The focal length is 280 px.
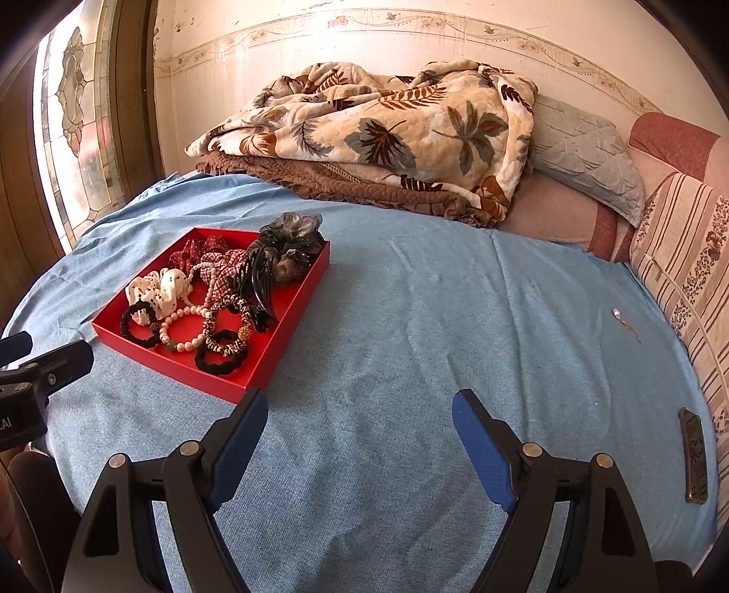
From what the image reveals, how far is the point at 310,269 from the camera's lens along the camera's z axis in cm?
33.4

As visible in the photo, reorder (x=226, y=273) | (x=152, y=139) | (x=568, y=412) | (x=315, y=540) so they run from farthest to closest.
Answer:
(x=152, y=139) > (x=226, y=273) > (x=568, y=412) > (x=315, y=540)

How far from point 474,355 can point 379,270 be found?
0.568 feet

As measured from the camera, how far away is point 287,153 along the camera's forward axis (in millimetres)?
528

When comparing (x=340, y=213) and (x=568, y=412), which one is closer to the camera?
(x=568, y=412)

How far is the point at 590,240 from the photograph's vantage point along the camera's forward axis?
501 mm

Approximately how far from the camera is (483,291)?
35.9 cm

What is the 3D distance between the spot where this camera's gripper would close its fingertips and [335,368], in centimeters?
13.1

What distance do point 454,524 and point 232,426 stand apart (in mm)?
171

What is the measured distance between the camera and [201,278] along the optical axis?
1.083 ft

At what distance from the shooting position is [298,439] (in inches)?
7.82

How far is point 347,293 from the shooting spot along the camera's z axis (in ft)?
1.12

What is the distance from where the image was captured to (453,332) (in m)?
0.30

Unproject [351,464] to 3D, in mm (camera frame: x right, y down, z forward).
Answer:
(-6, 111, 186)

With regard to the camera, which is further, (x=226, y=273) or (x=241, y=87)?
(x=241, y=87)

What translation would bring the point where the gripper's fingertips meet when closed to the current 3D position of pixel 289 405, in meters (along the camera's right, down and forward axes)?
(-0.061, 0.040, 0.092)

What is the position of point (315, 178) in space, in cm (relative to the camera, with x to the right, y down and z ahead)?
(-9.7, -29.9, 56.0)

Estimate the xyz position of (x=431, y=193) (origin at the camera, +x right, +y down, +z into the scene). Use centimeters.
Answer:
(14.8, -25.0, 52.6)

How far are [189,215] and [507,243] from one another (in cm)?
64.0

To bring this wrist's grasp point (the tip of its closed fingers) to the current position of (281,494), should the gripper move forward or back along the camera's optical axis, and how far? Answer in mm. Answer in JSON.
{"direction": "forward", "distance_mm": 33}

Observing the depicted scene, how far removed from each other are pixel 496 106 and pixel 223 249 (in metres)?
0.59

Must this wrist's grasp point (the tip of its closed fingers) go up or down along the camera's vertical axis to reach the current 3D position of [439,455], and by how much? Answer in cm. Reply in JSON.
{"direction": "down", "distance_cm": 7.4}

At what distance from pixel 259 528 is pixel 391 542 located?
9.0 centimetres

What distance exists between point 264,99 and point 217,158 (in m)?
0.25

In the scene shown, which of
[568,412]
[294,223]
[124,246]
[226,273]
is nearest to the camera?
[568,412]

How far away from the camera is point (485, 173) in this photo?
49.0cm
